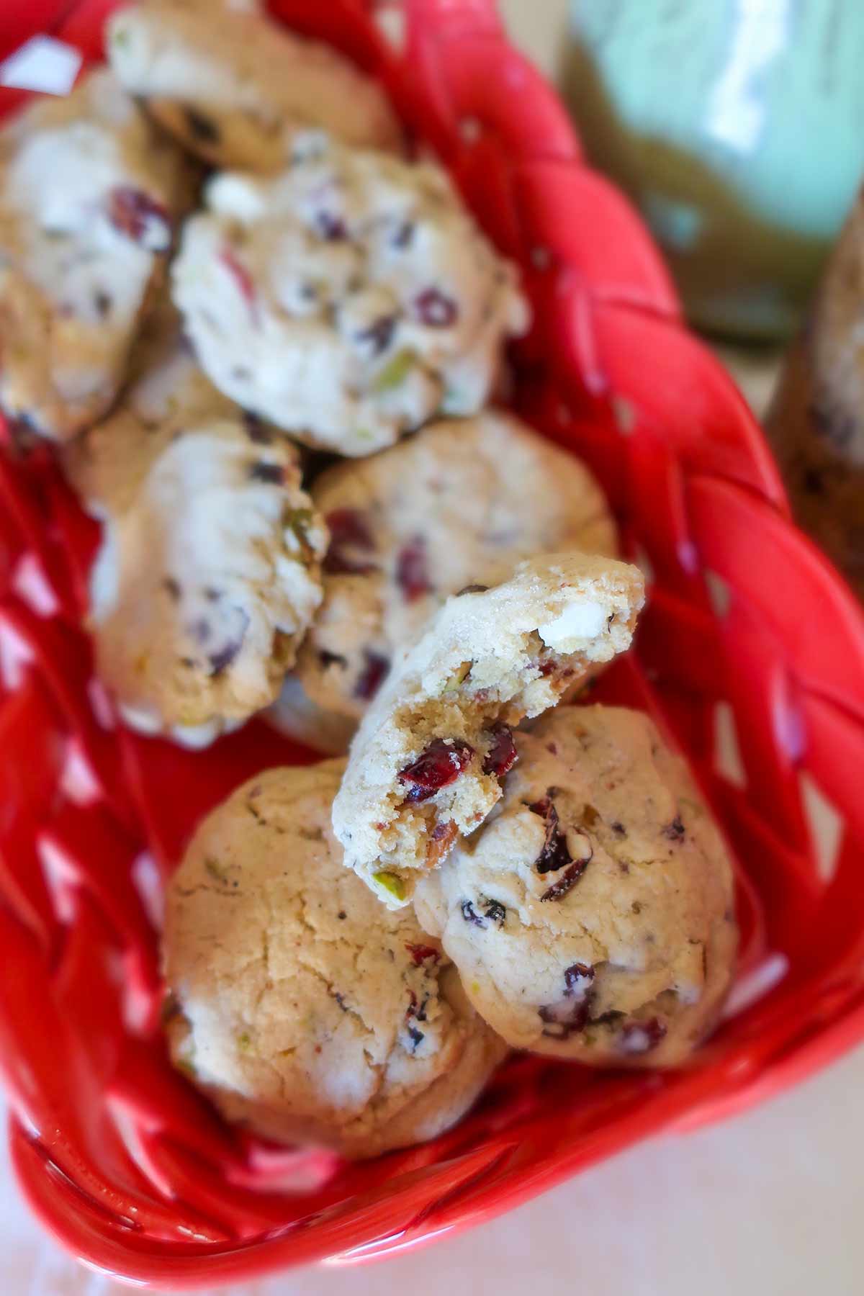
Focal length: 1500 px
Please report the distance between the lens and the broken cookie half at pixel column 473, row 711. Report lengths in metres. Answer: The broken cookie half at pixel column 473, row 711 has a depth from the camera of 0.214m.
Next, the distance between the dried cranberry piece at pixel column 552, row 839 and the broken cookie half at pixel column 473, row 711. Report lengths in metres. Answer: Straight-line distance, the dried cranberry piece at pixel column 552, row 839 to the broken cookie half at pixel column 473, row 711: 0.024m.
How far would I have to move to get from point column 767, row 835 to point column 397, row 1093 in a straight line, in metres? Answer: Going straight from point column 767, row 835 to point column 397, row 1093 covers 0.085m.
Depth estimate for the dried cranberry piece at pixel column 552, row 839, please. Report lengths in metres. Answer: Judging by eye, the dried cranberry piece at pixel column 552, row 839 is 0.221m from the camera.
